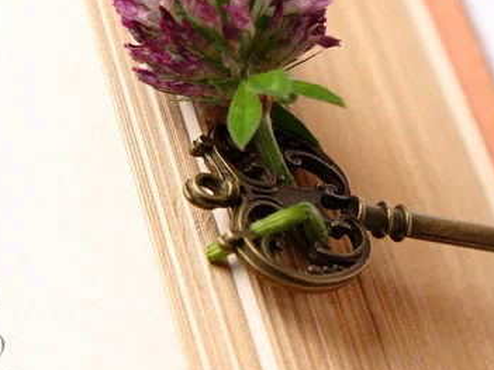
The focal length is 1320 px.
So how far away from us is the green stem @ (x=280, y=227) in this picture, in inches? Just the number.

5.7

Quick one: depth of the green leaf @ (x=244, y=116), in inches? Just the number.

5.6

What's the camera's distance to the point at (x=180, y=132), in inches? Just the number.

6.3

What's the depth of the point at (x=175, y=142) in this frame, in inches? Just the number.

6.2

